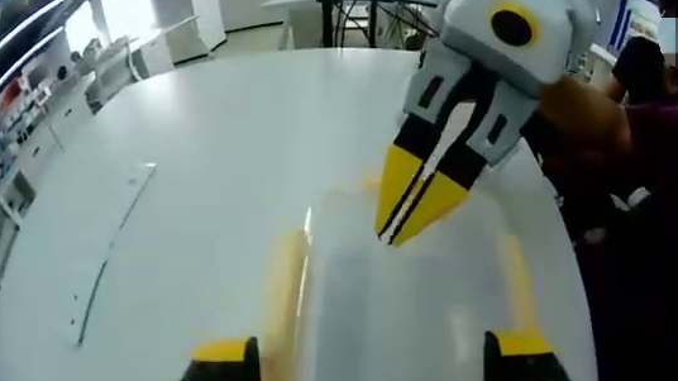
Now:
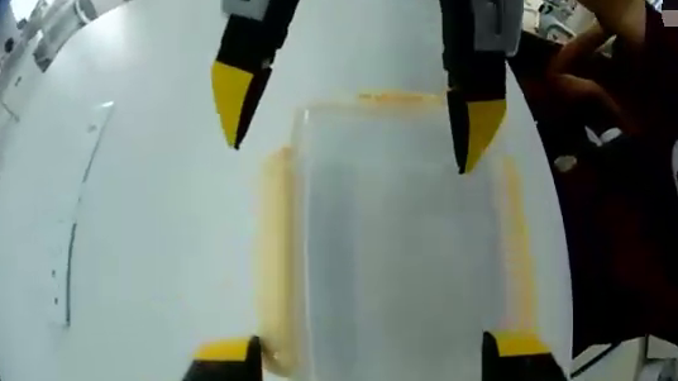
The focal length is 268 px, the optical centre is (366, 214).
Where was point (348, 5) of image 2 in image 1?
[376, 96]
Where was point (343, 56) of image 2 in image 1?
[370, 146]
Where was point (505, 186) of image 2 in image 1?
[525, 266]
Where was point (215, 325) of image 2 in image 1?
hidden
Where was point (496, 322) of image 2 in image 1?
out of view
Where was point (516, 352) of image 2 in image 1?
on the gripper
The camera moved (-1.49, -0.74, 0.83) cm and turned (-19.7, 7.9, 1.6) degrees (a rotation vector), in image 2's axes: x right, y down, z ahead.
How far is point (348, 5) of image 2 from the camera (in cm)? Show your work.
Same point in image 1: (376, 96)
Lens distortion: too large to triangulate
Depth ~ 30.9 cm
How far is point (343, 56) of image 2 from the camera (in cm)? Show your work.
Same point in image 1: (370, 146)
Lens distortion: too large to triangulate
Depth ~ 26.9 cm
